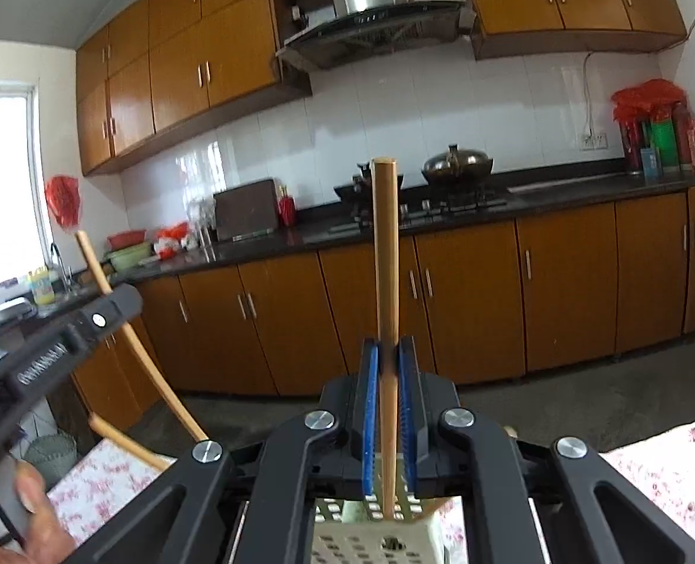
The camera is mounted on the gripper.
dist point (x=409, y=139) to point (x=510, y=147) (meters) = 0.52
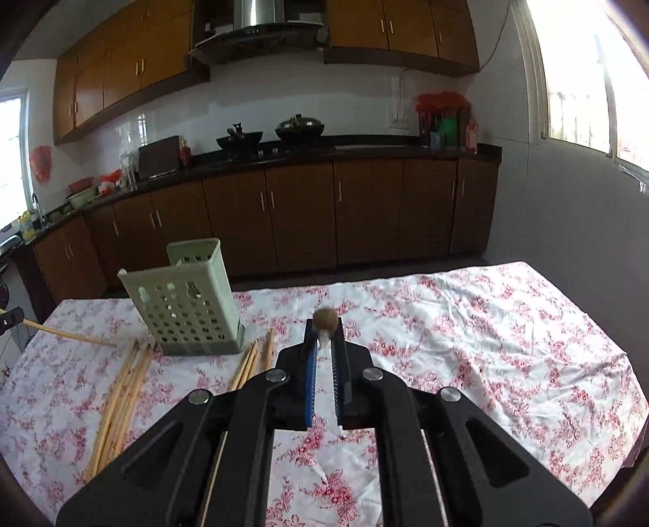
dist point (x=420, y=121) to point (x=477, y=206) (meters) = 0.79
